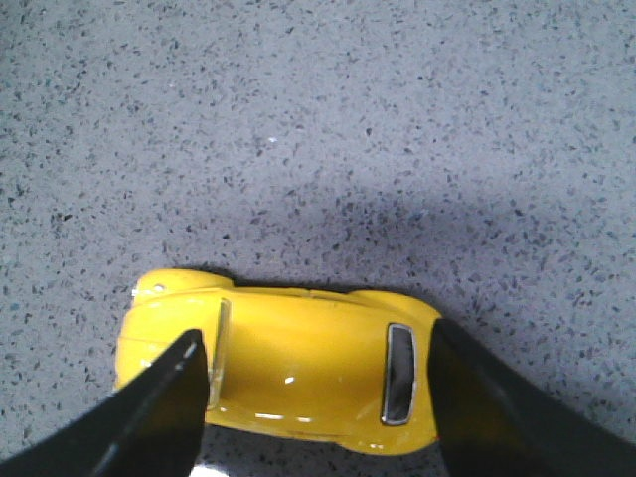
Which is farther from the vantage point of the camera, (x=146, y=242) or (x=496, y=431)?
(x=146, y=242)

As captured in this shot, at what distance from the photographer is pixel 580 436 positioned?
6.8 centimetres

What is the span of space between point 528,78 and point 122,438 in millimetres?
182

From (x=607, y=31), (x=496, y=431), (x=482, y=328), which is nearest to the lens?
(x=496, y=431)

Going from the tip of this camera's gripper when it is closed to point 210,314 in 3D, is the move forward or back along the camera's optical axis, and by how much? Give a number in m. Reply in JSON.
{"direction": "forward", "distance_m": 0.019}

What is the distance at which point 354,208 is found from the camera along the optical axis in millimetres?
177

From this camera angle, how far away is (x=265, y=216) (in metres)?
0.177

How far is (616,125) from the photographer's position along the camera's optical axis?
18.2 cm

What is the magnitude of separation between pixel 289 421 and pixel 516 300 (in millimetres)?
89

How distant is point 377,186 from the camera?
17.9cm

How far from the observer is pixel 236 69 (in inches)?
7.58

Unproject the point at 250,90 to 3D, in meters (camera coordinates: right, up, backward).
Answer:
(-0.025, 0.053, -0.190)

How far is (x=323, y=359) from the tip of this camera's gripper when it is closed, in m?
0.012

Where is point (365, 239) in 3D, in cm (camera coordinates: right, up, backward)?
(1.8, -0.5, -17.4)

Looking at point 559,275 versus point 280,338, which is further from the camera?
point 559,275

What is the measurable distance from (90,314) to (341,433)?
0.097m

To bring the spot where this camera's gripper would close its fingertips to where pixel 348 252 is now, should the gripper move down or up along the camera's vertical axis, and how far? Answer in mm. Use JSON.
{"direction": "up", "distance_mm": 23}

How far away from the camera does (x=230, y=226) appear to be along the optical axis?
6.95 inches

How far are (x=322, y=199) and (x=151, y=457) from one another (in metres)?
0.112

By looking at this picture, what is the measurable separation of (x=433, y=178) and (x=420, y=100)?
0.103 ft

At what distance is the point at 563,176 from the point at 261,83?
0.117m

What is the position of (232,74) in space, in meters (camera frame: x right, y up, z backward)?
(-0.032, 0.060, -0.192)

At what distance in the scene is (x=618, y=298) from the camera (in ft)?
0.546

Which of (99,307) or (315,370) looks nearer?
(315,370)

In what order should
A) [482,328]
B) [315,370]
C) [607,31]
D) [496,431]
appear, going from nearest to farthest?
[496,431] → [315,370] → [482,328] → [607,31]

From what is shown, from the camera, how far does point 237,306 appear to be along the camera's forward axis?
134 millimetres

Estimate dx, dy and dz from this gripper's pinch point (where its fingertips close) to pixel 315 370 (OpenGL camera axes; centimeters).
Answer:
(-0.3, -0.5, -1.1)
